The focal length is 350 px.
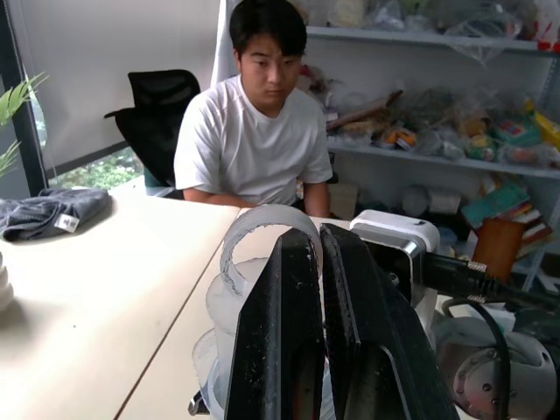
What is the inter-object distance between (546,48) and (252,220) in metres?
1.577

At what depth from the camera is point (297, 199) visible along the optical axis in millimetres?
1213

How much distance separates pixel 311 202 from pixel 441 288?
1.028 meters

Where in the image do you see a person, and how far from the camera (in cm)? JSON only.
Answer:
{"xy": [258, 130], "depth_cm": 97.4}

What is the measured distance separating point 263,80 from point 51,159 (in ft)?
2.169

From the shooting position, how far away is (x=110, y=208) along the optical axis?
0.667 meters

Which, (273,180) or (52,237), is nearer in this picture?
(52,237)

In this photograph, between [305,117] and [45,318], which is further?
[305,117]

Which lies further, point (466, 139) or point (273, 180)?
point (466, 139)

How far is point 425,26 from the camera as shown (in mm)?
1280

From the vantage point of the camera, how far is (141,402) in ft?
1.050

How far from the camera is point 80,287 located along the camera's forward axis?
0.459 meters

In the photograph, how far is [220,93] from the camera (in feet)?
3.056

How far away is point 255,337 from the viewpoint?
6.3 cm

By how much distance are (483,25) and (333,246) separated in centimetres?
150.3

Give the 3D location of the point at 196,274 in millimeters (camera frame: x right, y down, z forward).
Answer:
(-122, 92, 507)

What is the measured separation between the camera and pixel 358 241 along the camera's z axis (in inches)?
3.30

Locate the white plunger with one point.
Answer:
[262,229]

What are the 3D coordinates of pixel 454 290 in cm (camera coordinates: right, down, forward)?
(8.3, 3.8, 16.3)
